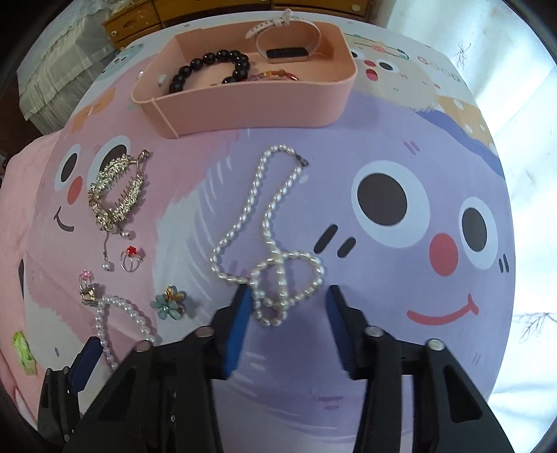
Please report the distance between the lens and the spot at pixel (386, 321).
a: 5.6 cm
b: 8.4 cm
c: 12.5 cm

c

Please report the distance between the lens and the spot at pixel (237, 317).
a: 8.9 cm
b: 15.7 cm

a

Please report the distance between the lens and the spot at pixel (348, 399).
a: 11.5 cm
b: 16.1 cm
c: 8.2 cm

a

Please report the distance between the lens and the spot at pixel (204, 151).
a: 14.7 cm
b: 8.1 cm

a

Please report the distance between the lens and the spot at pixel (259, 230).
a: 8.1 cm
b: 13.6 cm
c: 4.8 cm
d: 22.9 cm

b

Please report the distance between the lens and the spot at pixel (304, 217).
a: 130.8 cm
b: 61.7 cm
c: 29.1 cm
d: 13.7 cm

d

